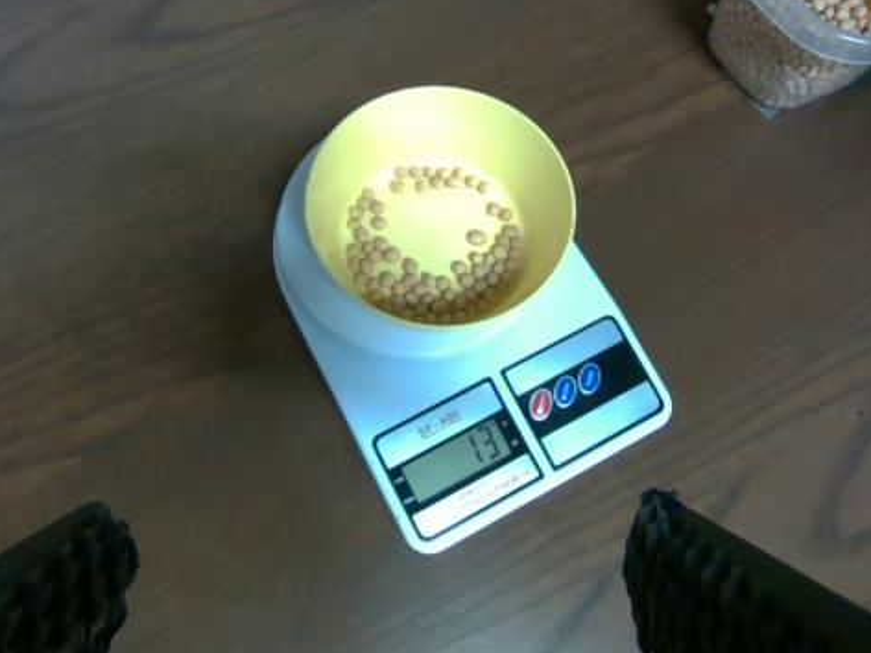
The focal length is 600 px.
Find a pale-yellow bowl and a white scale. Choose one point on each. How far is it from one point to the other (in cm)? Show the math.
Pale-yellow bowl: at (443, 128), depth ≈ 29.6 cm
White scale: at (489, 408), depth ≈ 29.7 cm
Difference in the image plane ≈ 14.0 cm
Depth difference = 29.7 - 29.6 = 0.1 cm
Straight-line distance = √(difference in the image plane² + depth difference²) = √(14.0² + 0.1²) = 14.0 cm
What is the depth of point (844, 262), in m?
0.342
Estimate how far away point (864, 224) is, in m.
0.350
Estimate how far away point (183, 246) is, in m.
0.349
